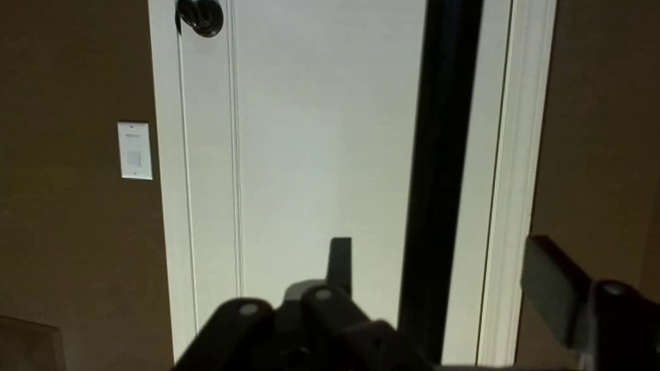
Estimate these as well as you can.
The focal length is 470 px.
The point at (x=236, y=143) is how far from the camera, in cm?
roughly 91.7 cm
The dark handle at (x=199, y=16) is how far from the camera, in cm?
roughly 87.3 cm
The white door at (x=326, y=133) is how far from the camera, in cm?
roughly 85.5 cm
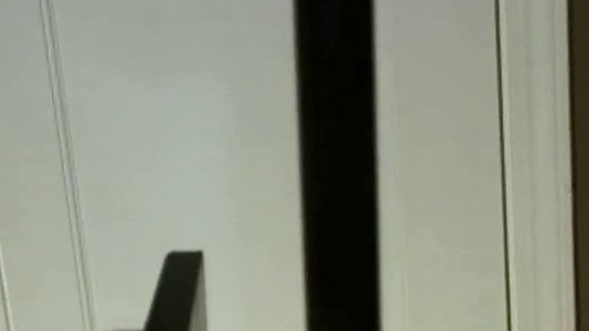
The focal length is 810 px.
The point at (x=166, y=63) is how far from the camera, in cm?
roughly 88.0 cm
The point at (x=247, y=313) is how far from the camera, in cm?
roughly 90.8 cm
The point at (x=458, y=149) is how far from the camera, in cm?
roughly 80.7 cm
